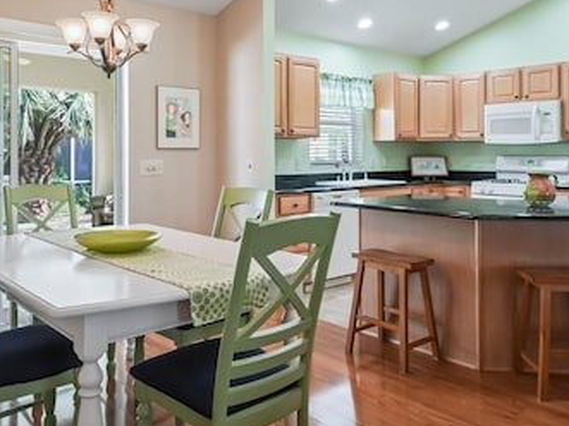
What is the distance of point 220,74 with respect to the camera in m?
4.49

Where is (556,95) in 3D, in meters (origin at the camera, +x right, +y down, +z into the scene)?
(2.71, -1.20, 5.41)

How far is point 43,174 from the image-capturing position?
606cm

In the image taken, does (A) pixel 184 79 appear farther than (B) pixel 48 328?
Yes

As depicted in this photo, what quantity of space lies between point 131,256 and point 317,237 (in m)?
0.95

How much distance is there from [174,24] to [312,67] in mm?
1505

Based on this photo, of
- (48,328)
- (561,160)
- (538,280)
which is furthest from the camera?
(561,160)

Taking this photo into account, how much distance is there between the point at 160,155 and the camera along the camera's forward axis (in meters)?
4.25

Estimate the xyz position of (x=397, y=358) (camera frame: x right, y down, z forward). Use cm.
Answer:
(66, 84, 339)

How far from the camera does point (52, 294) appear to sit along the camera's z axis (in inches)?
65.5

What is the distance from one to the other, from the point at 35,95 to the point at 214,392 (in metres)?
5.28

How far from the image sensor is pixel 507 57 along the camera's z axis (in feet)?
19.7

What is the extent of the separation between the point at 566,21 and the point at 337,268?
353 centimetres

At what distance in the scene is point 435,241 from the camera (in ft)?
10.9

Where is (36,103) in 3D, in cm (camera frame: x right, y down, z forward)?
(-283, -125, 590)

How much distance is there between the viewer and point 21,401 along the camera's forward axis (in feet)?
9.34

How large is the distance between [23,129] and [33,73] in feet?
2.08

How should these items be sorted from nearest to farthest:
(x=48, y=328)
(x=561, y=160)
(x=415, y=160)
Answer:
(x=48, y=328) → (x=561, y=160) → (x=415, y=160)

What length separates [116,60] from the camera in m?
2.32

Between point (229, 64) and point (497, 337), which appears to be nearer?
point (497, 337)

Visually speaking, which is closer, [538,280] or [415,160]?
[538,280]

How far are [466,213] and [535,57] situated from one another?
369 cm

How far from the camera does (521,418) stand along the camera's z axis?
2.67 meters
